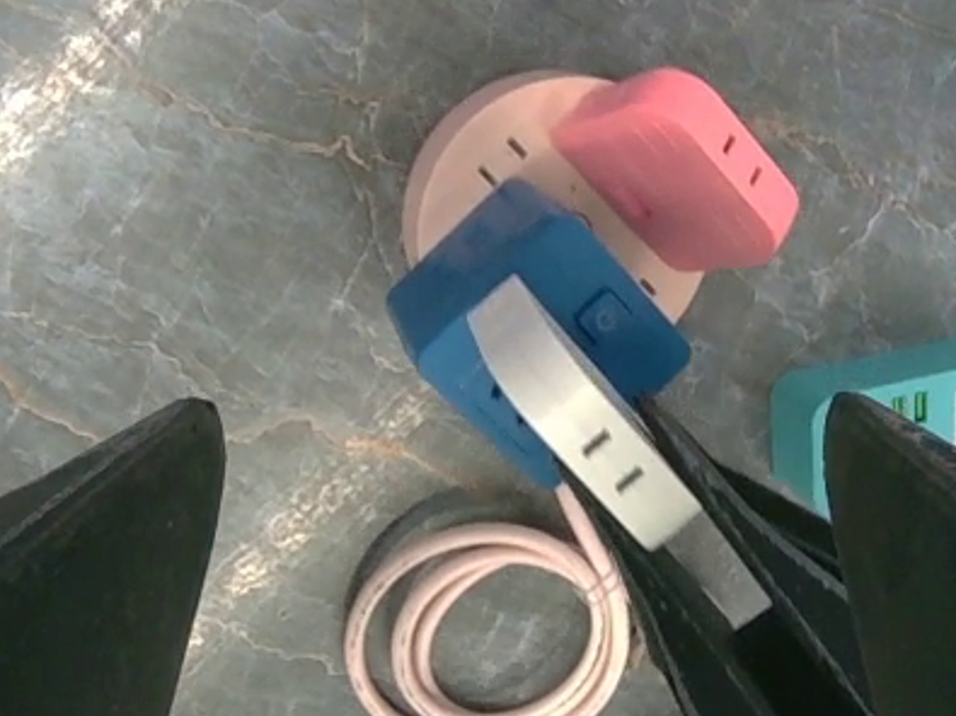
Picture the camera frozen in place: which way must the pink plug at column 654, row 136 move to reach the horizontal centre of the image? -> Left
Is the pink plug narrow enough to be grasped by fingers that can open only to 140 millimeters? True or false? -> True
